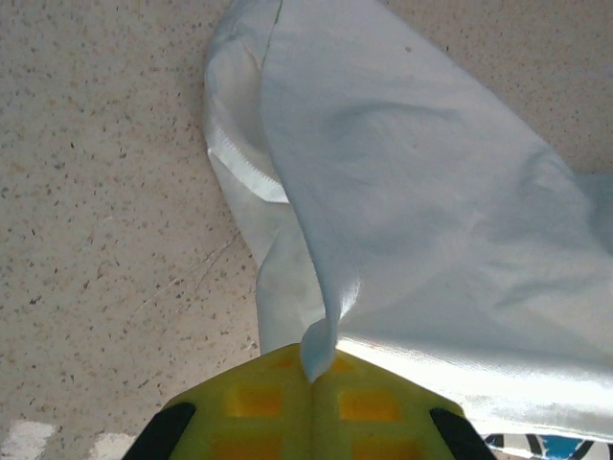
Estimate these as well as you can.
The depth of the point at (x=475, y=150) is 32.4 cm.
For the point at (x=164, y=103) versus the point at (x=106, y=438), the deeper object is the point at (x=164, y=103).
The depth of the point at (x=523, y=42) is 37.5 cm.
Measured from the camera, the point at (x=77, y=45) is 23.3 cm away.
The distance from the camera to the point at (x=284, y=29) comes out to 28.0 cm.
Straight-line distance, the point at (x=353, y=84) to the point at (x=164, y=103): 14.4 cm.
